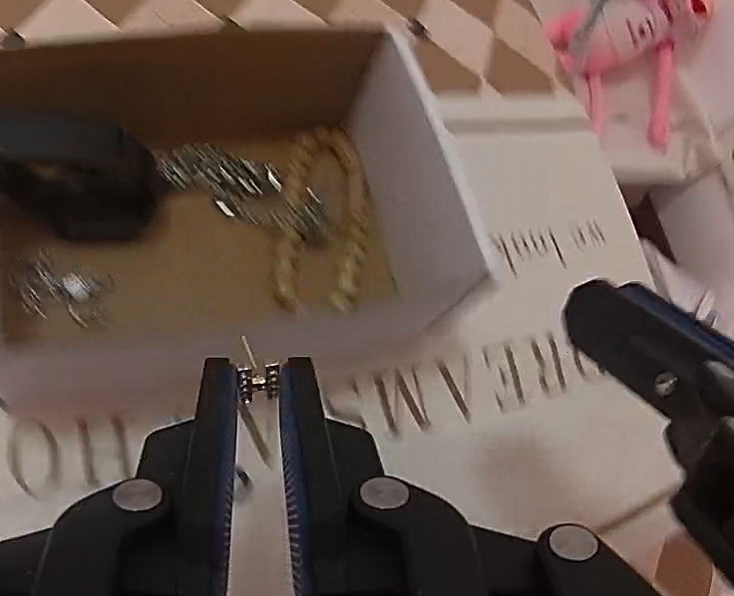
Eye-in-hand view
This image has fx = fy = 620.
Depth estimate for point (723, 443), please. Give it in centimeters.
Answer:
I'd estimate 9.3 cm.
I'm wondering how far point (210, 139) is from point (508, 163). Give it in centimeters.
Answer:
16.6 cm
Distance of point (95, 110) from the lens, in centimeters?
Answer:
The camera is 22.9 cm from point (95, 110).
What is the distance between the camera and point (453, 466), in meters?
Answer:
Estimated at 0.258 m.
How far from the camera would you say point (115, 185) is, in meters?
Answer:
I'd say 0.216 m.
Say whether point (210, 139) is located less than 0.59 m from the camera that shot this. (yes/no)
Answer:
yes
